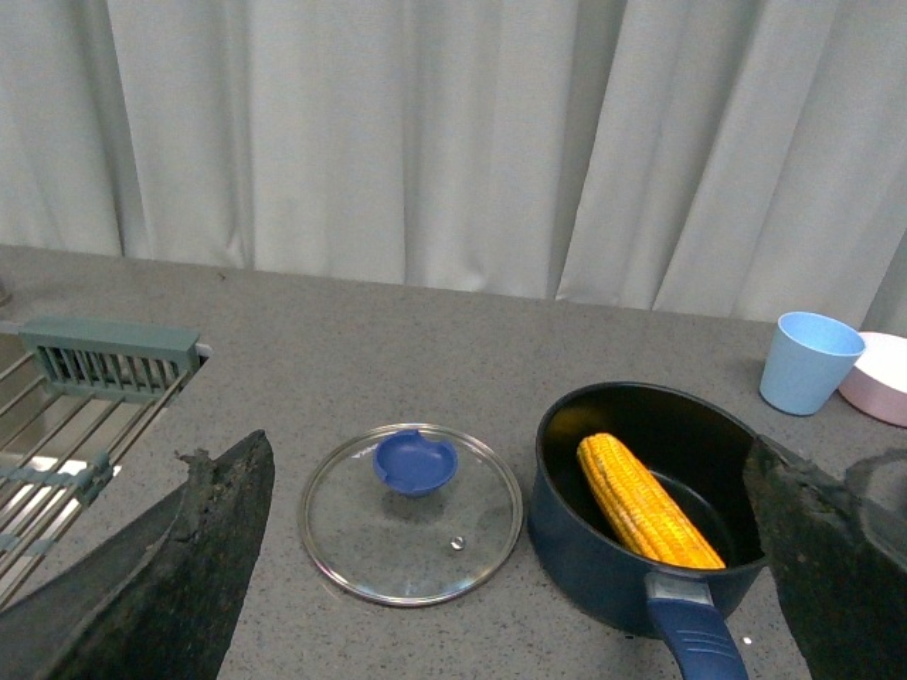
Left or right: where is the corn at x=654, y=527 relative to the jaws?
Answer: Right, no doubt.
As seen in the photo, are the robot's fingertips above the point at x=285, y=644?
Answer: Yes.
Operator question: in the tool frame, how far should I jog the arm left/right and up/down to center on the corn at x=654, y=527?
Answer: Shift 118mm right and 211mm down.
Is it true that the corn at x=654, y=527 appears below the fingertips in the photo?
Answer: Yes.
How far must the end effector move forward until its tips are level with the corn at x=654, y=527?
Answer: About 175mm.
